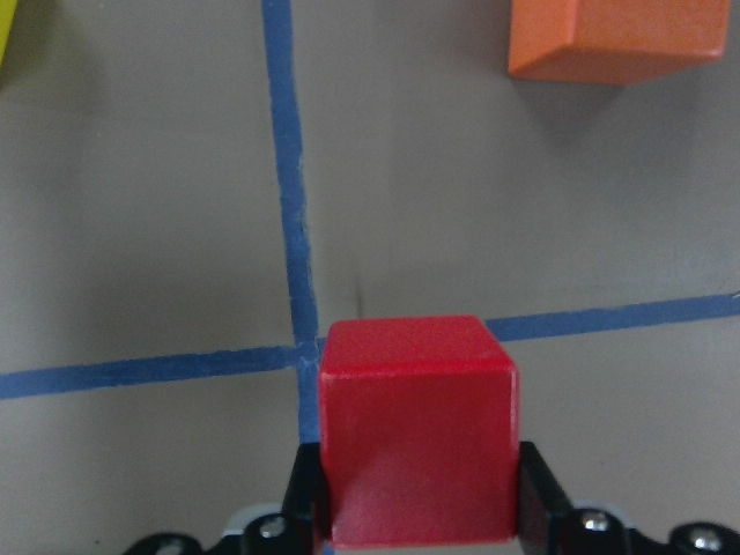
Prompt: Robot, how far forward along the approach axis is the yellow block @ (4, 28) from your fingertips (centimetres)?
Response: The yellow block @ (4, 28) lies ahead of the gripper tips, along the gripper axis, by 1.9 centimeters.

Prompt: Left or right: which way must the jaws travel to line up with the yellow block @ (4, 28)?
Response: Relative to the end effector, the yellow block @ (4, 28) falls on the left.

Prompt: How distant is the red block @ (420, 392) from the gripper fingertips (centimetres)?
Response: From the fingertips, the distance to the red block @ (420, 392) comes to 3.8 centimeters.

